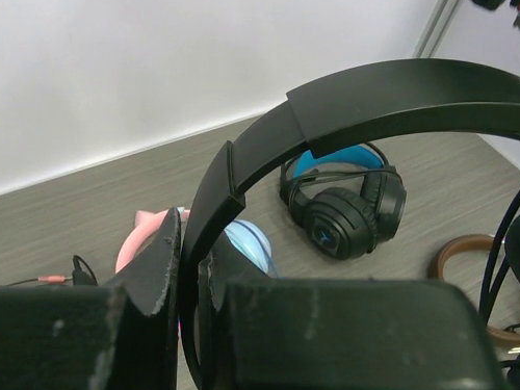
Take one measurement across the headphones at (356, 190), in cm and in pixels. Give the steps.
Physical span: about 16.7 cm
Edges: (297, 224), (395, 169)
Span in the image = sqrt((395 - 297)^2 + (224 - 169)^2) = 112 px
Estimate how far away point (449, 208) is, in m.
0.641
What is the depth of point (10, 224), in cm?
61.9
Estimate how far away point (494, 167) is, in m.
0.697
